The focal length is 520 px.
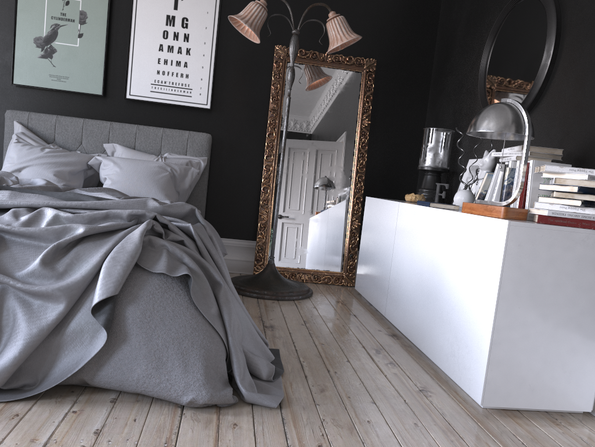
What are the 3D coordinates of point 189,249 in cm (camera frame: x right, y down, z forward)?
(-51, 8, 244)

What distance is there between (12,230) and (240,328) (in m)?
1.07

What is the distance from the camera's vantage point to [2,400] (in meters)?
1.96

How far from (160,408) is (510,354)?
153 cm

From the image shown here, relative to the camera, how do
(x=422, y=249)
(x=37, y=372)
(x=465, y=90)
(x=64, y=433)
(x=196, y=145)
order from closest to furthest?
(x=64, y=433), (x=37, y=372), (x=422, y=249), (x=465, y=90), (x=196, y=145)

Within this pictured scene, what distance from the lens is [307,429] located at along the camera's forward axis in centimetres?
201

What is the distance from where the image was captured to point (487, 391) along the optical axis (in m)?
2.31

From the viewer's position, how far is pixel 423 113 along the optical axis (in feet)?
16.8

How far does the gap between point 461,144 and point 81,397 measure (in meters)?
3.44

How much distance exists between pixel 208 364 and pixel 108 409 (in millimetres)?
409

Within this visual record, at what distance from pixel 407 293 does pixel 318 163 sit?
1968mm

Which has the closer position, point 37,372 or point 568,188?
point 37,372

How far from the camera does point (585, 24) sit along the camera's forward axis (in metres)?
2.86

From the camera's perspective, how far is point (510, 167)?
2.83 m

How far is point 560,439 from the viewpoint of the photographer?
2.17 meters

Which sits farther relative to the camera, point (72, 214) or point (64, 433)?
point (72, 214)

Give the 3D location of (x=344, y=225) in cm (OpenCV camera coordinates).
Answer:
(46, -8, 498)

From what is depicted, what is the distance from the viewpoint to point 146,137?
4.65m

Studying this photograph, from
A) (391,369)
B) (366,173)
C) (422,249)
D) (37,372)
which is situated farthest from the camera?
(366,173)

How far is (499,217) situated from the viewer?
97.1 inches

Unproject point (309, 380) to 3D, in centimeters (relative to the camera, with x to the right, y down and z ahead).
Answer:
(6, 71, 250)

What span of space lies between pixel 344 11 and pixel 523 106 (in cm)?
292

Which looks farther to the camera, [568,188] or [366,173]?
[366,173]
